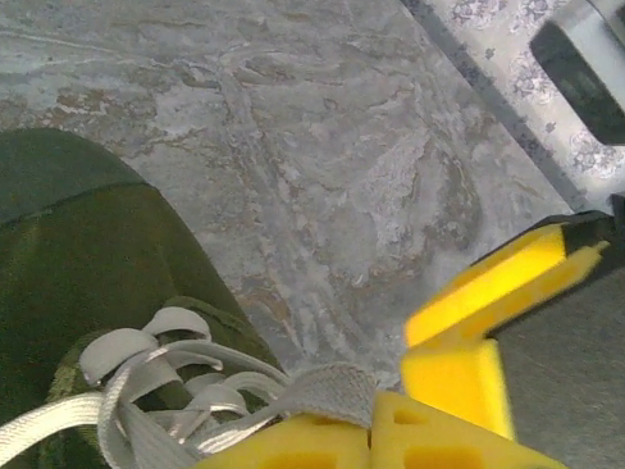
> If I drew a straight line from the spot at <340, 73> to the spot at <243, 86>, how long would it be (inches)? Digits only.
4.1
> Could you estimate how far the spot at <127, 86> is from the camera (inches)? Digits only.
11.2
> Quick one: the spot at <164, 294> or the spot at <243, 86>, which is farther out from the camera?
spot at <243, 86>
